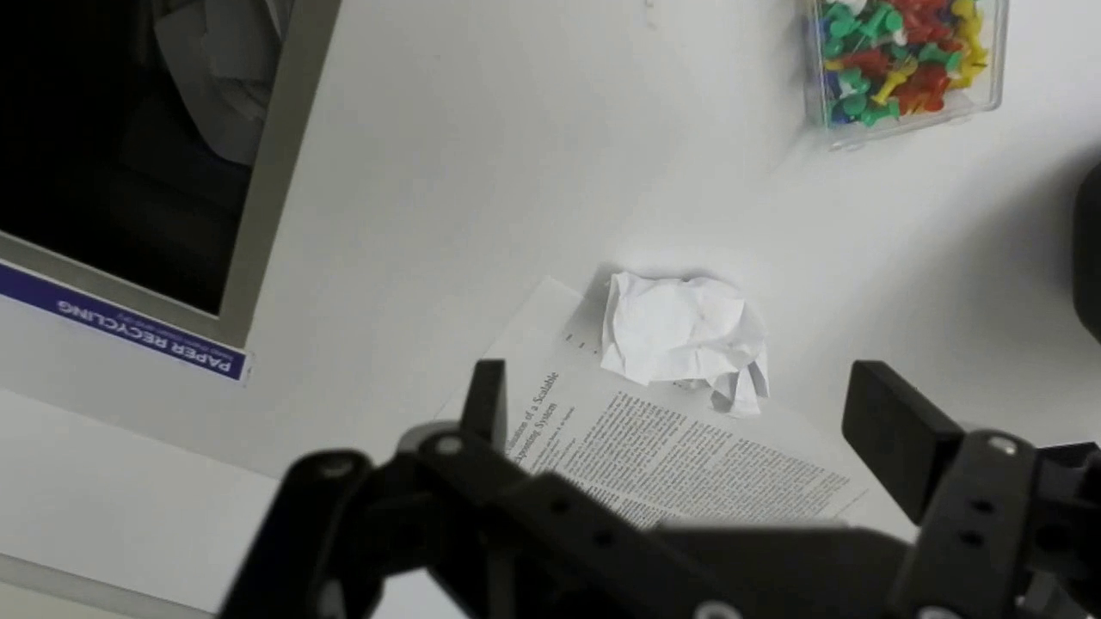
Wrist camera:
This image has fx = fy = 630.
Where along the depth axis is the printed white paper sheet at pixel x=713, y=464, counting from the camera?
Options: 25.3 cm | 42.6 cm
42.6 cm
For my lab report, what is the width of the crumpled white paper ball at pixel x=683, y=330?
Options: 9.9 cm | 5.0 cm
9.9 cm
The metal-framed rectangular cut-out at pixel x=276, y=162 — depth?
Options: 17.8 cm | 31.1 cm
31.1 cm
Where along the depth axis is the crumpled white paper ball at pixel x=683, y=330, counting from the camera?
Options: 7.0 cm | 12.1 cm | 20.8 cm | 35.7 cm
35.7 cm
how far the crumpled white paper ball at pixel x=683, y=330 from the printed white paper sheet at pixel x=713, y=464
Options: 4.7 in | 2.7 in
4.7 in
